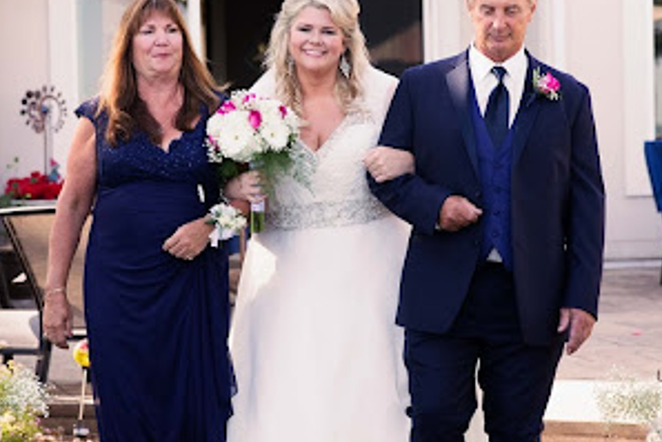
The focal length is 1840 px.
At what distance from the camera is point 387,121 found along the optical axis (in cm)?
576

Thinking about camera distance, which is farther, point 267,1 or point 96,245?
point 267,1

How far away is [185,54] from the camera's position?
599 centimetres

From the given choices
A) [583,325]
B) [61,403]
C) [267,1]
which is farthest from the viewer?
[267,1]

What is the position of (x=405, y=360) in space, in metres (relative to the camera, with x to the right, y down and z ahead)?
(0.23, 0.44, 5.74)

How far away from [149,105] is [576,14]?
9.51 metres

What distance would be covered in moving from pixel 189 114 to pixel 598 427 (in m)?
2.85

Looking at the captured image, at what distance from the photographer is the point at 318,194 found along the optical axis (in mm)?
5957

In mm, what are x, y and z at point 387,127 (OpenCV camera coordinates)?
(177, -291, 5737)

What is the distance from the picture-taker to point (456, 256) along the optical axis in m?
5.55

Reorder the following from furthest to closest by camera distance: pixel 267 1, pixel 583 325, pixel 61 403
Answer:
pixel 267 1 → pixel 61 403 → pixel 583 325

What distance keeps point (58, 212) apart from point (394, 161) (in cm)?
113

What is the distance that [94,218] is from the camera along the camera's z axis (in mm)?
5842

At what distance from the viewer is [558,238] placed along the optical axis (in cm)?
562

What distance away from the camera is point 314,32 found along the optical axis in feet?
19.2

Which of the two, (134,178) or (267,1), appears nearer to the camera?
(134,178)

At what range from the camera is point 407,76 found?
576cm

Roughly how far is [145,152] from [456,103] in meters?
1.00

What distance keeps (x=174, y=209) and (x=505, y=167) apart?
106cm

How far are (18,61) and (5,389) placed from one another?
7891 mm

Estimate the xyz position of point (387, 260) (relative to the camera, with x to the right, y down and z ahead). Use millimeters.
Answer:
(184, 130, 5997)

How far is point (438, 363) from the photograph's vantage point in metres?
5.63
